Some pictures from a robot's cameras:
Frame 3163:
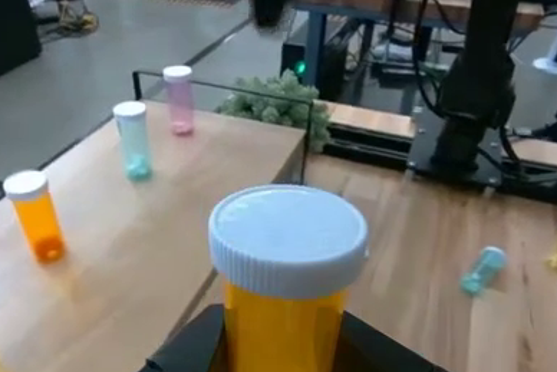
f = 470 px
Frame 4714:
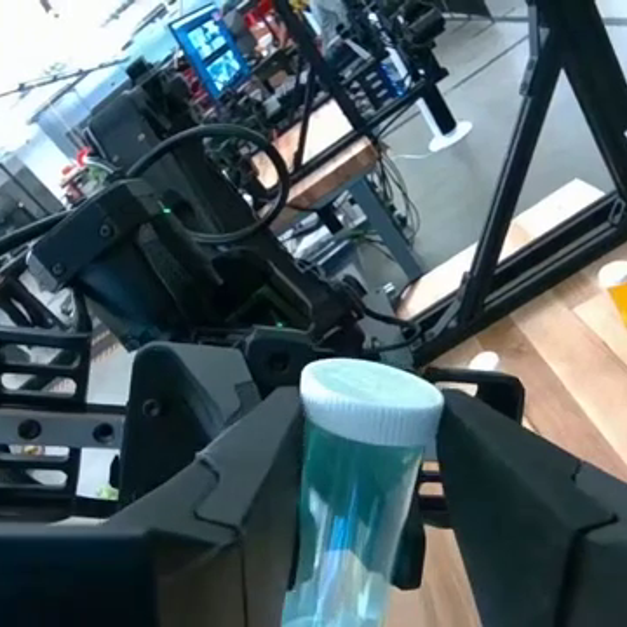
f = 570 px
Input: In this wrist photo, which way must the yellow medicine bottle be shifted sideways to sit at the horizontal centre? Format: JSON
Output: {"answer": "left"}
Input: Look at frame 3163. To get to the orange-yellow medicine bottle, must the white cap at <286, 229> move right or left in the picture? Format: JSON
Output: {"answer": "left"}
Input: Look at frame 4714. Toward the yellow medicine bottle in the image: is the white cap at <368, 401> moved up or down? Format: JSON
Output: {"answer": "up"}
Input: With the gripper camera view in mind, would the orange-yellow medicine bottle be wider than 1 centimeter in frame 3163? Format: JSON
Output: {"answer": true}
